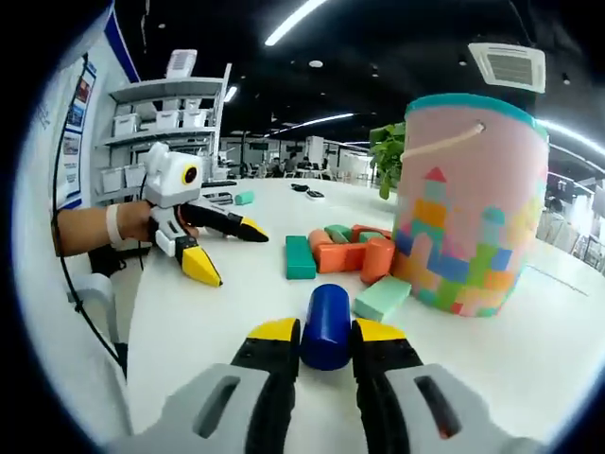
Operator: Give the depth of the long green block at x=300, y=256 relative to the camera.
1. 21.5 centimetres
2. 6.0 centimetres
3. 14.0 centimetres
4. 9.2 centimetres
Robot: 1
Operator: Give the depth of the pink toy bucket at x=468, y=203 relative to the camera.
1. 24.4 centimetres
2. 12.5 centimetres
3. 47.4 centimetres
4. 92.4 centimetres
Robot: 2
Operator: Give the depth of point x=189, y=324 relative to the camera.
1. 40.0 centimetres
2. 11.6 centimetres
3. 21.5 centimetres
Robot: 2
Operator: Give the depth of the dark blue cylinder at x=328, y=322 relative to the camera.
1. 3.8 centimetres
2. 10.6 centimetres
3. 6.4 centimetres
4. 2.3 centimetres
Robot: 2
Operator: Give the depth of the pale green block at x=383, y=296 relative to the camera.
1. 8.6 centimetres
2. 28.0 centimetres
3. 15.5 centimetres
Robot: 3
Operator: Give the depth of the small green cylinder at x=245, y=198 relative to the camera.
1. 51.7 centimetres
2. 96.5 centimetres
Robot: 1
